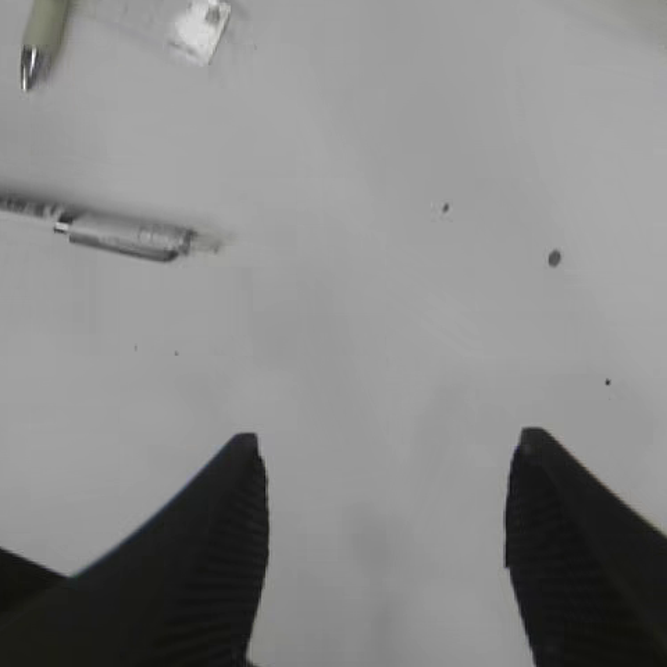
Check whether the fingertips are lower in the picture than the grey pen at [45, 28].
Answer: Yes.
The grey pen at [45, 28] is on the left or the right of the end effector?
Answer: Easy: left.
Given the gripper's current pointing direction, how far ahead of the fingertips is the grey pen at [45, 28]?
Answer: About 18.2 centimetres, forward only.
